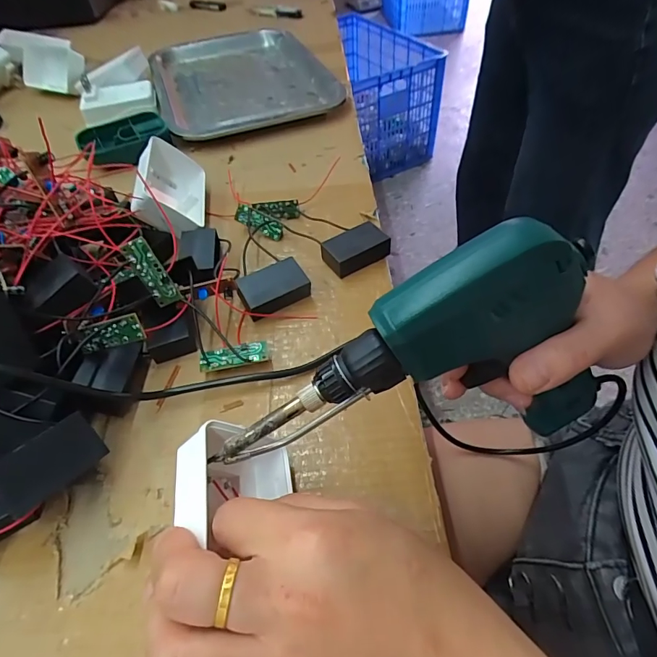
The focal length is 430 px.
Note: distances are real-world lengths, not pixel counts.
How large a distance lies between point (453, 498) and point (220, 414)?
0.224m

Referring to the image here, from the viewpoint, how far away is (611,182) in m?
0.710

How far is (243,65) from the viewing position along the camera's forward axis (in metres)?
0.638

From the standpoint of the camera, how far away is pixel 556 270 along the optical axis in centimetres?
17.7

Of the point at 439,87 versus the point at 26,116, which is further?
the point at 439,87

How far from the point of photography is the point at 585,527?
1.015 feet

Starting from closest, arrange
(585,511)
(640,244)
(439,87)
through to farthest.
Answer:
(585,511) < (640,244) < (439,87)

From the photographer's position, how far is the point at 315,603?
0.445 ft

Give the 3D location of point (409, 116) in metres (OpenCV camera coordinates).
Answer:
(0.347, -0.906, 1.845)

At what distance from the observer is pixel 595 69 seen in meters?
0.589

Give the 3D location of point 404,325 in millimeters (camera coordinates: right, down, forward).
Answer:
(30, -1, 172)

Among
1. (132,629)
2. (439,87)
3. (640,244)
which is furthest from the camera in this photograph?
(439,87)

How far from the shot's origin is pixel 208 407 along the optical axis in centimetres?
27.0

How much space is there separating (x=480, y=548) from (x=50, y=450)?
327mm

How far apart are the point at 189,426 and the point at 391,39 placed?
2.236 metres

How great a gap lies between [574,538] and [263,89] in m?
0.597

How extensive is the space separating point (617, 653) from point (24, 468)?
354 millimetres

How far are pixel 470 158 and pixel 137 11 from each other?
823mm

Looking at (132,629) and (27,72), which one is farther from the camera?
(27,72)

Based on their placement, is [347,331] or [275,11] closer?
[347,331]

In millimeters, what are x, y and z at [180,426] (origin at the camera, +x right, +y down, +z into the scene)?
(-90, 60, 263)

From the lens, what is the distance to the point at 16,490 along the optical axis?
0.667ft

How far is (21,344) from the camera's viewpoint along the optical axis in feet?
0.775
